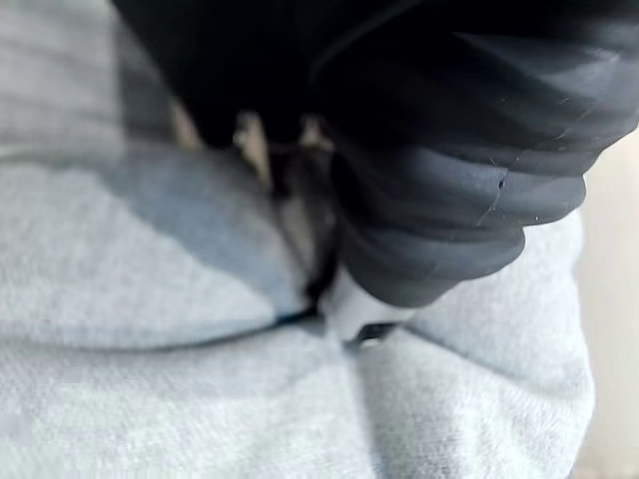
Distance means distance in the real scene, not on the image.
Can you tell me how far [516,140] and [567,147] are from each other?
0.010 metres

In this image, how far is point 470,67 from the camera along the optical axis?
0.055m

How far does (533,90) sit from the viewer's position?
52 millimetres

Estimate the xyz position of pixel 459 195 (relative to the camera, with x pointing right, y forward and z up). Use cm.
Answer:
(2.6, 6.2, 1.2)

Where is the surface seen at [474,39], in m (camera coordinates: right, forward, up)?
(0.025, 0.052, 0.037)

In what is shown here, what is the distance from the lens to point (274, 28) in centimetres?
8.9

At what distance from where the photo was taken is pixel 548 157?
6.1cm

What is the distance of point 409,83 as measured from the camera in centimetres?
6.0

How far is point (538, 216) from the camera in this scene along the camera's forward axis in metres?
0.066

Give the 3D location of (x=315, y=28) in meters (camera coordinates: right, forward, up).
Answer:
(-0.002, 0.063, 0.046)

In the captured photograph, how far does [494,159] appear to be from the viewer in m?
0.062

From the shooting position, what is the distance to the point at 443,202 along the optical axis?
0.206 ft

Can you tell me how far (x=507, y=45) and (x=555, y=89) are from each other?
0.011m

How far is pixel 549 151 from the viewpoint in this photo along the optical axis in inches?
2.37
